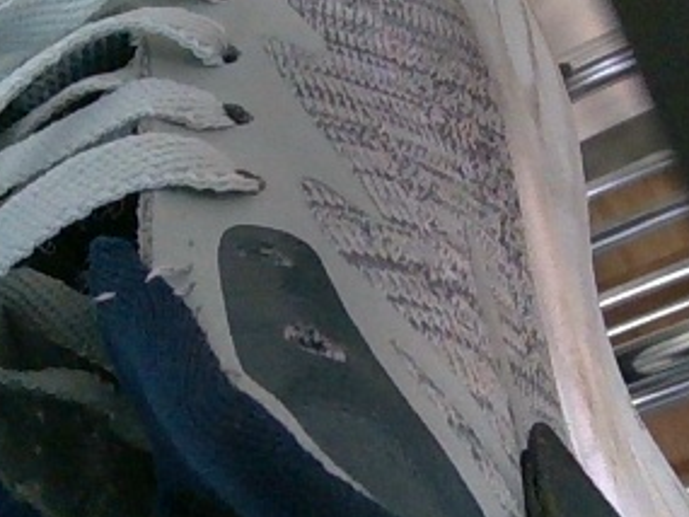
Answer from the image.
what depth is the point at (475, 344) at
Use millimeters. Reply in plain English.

Along the camera's viewing axis, the point at (475, 344) is 100 millimeters out.

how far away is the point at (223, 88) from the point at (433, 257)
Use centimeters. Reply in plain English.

Measured in 3D, the distance from the point at (433, 257) to the point at (223, 88) is 3.0 centimeters.

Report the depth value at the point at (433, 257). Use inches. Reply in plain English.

The z-distance from the camera to the point at (433, 257) is 4.3 inches.

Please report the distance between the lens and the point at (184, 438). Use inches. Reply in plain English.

Seen from the camera, the point at (184, 438) lies at a depth of 2.8 inches.

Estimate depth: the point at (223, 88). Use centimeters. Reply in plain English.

The point at (223, 88) appears at a camera distance of 11.0 centimeters.

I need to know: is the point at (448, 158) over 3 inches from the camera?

yes

